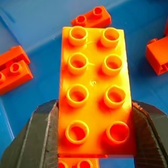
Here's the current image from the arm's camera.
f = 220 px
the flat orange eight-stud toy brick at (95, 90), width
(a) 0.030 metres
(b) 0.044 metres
a
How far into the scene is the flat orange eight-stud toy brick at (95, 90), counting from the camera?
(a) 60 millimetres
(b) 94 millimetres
b
